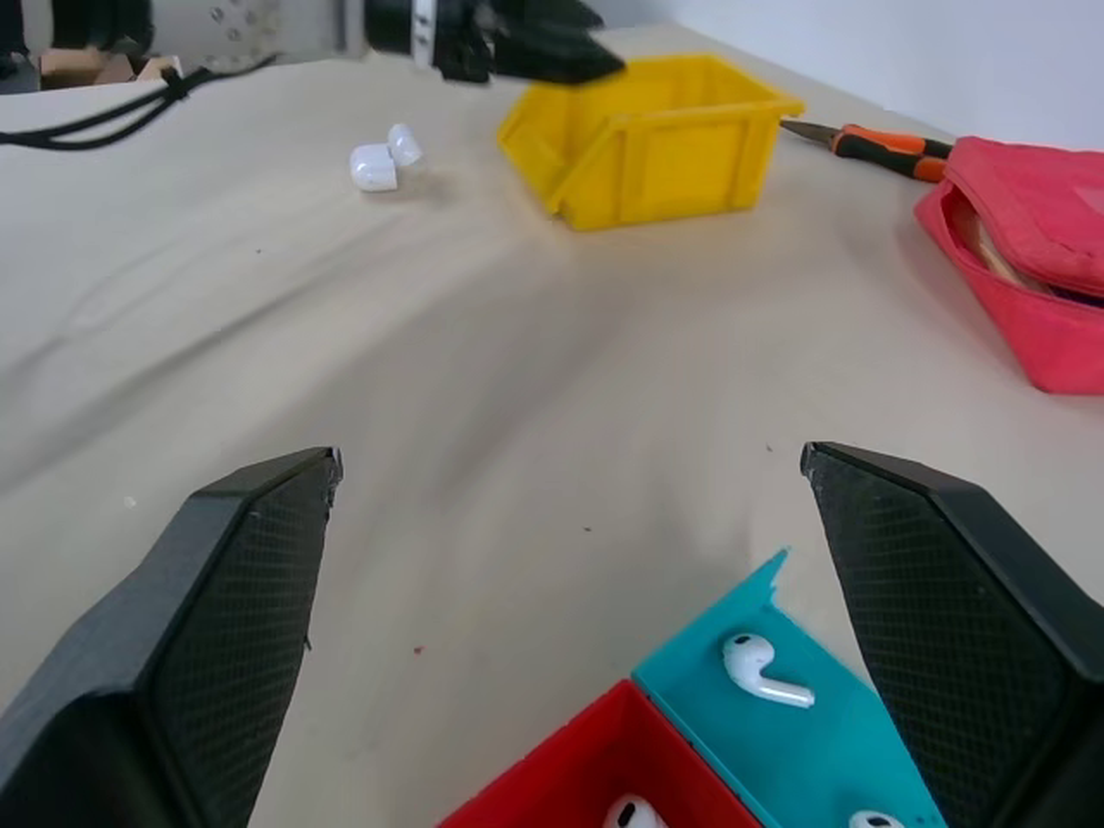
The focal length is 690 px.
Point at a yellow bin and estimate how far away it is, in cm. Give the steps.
Pixel: (646, 159)
Edge pixels: (510, 158), (780, 122)
Apparent size = sqrt((780 - 510)^2 + (158 - 122)^2) = 272 px
Actual size: about 19.2 cm
Depth = focal length * actual size / apparent size = 690 * 19.2 / 272 = 48.7 cm
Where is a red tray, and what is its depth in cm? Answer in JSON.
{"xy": [570, 777], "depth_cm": 19.6}
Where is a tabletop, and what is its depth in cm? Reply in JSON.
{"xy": [432, 397], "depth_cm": 33.5}
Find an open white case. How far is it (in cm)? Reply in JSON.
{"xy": [383, 159], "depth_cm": 49.3}
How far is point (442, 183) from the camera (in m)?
0.519
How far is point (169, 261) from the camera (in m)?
0.430
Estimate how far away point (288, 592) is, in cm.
8.1
